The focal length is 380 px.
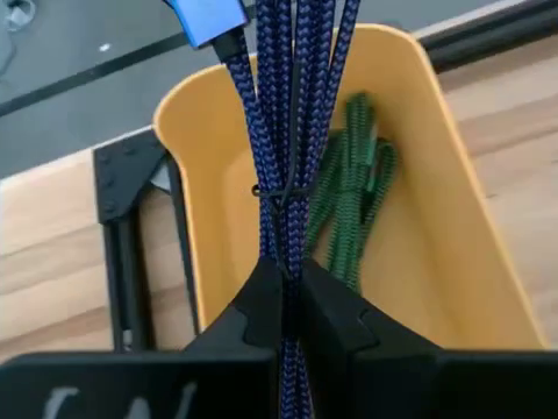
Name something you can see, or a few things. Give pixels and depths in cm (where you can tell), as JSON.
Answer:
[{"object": "bundled blue USB cable", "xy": [283, 106]}, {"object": "yellow bin", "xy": [463, 234], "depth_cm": 18.9}]

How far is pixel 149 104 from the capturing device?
4.685 ft

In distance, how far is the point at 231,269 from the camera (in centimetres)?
24.9

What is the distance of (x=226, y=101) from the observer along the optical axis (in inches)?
9.00

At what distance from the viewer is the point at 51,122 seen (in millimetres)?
1503

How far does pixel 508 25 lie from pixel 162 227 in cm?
27.8

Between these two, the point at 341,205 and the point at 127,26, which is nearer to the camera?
the point at 341,205

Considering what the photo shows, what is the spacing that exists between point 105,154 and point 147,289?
107 mm

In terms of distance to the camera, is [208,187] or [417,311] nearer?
[417,311]

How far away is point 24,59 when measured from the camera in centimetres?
165.6

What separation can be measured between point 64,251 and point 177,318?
11.1 centimetres

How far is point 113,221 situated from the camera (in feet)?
0.86

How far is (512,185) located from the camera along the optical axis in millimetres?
239

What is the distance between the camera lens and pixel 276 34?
8.7 cm

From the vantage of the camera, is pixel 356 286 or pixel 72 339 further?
pixel 72 339

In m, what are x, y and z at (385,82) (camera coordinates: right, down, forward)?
(0.062, -0.075, 0.226)

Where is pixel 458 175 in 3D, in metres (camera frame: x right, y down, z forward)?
(0.083, -0.016, 0.178)

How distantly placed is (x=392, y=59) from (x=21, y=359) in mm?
219
